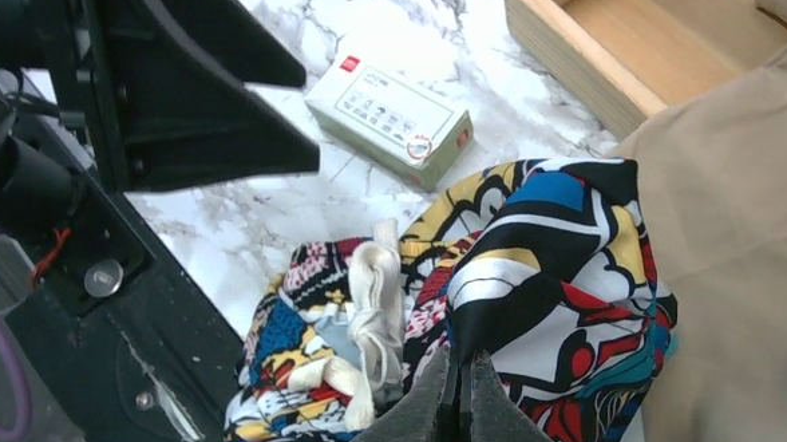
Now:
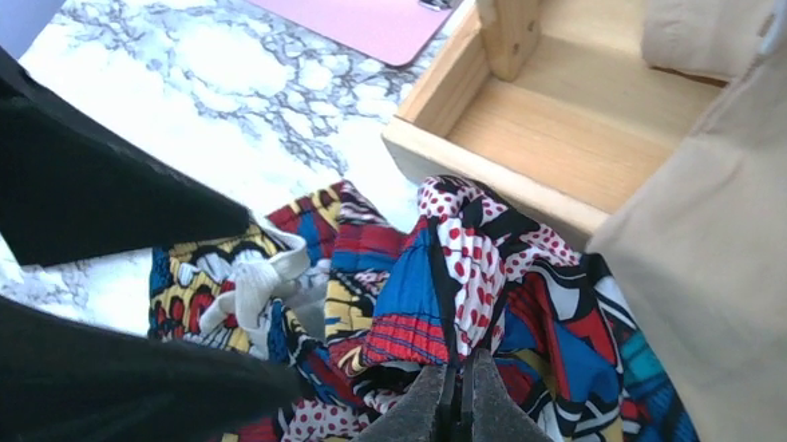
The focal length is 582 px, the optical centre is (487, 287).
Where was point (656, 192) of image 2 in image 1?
[715, 99]
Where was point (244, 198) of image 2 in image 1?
[368, 8]
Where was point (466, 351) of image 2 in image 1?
moved
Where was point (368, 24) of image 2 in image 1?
out of view
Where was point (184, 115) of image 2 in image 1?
out of view
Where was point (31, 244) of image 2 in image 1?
moved
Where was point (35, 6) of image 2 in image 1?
out of view
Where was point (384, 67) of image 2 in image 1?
out of view
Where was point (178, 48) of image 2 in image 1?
out of view
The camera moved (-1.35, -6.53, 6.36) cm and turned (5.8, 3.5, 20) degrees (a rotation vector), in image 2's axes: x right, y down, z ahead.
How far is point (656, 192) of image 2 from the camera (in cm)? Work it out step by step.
Same point in image 1: (715, 99)
Lens distortion: small
Corrected for the turn = (715, 99) rotated by (-5.8, -3.5, -20) degrees = (605, 107)
Shift in y = 107 − 192 = -85 px
Pixels from centre = 107 − 287 = -180 px
Depth = (focal length × move down − pixels from centre × move ahead) ÷ shift = (582 × (-6.53) − (-180) × 6.36) ÷ (-85) = (-3800.46 − (-1144.8)) ÷ (-85) = -2655.66 ÷ (-85) = 31.2 cm
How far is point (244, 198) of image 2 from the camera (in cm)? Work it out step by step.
Same point in image 1: (368, 8)
Lens distortion: small
Corrected for the turn = (368, 8) rotated by (-5.8, -3.5, -20) degrees = (259, 133)
Shift in y = 133 − 198 = -65 px
Pixels from centre = 133 − 287 = -154 px
Depth = (focal length × move down − pixels from centre × move ahead) ÷ shift = (582 × (-6.53) − (-154) × 6.36) ÷ (-65) = (-3800.46 − (-979.44)) ÷ (-65) = -2821.02 ÷ (-65) = 43.4 cm
